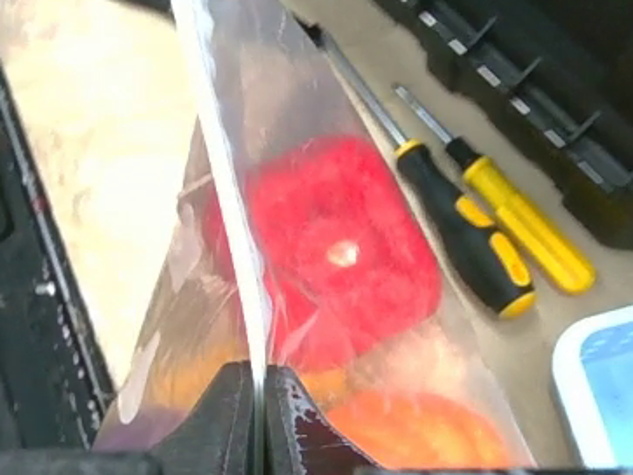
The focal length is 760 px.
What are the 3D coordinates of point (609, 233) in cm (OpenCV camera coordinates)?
(13.9, -0.3, 36.9)

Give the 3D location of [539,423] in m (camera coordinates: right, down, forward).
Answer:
(0.104, 0.087, 0.367)

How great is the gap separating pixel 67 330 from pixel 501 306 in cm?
22.6

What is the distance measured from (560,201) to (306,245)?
0.21 meters

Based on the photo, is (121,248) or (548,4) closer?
(548,4)

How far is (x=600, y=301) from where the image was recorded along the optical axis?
382 millimetres

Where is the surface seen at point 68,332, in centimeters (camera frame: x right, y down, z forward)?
(-13.4, 5.1, 40.4)

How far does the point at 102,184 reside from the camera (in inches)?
17.06

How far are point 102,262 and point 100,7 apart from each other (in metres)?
0.17

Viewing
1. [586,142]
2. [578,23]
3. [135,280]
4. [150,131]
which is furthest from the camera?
[150,131]

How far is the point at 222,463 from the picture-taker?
3.52 inches

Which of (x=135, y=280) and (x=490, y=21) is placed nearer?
(x=490, y=21)

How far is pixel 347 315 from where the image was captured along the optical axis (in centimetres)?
23.2

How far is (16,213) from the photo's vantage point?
42.9cm

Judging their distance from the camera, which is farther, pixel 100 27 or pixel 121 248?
pixel 100 27

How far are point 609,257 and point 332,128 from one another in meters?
0.21

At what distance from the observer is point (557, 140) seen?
11.68 inches

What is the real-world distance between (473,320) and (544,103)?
0.416ft

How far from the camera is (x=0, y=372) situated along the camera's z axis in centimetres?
39.9

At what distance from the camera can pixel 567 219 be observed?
39.4 centimetres

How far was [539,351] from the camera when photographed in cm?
37.7

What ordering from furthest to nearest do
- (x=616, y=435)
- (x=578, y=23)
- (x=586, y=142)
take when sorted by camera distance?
(x=616, y=435)
(x=586, y=142)
(x=578, y=23)

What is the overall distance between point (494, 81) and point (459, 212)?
87mm
